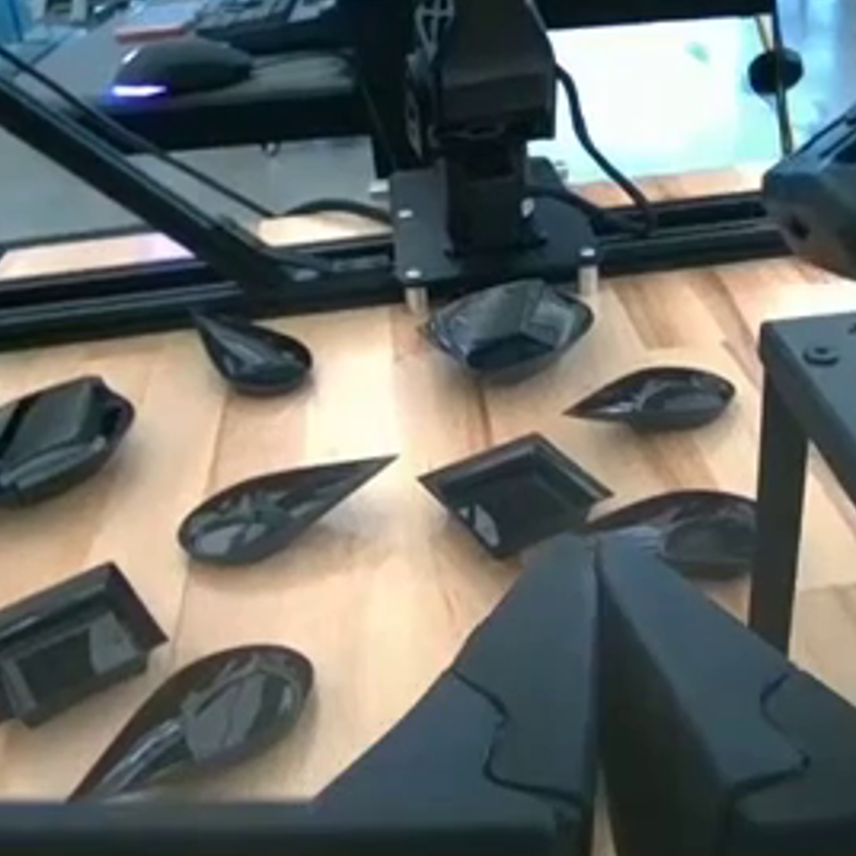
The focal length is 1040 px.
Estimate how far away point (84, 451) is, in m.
0.492
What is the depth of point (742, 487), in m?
0.455
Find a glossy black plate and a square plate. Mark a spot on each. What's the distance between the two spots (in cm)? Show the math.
Glossy black plate: pixel (225, 707), depth: about 35.2 cm
Square plate: pixel (522, 493), depth: about 44.6 cm
Offset in the image plane: about 12.2 cm
Depth offset = 44.6 - 35.2 = 9.4 cm
Total distance = sqrt(offset in the image plane^2 + depth offset^2) = sqrt(12.2^2 + 9.4^2) = 15.4 cm
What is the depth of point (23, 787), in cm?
34.3
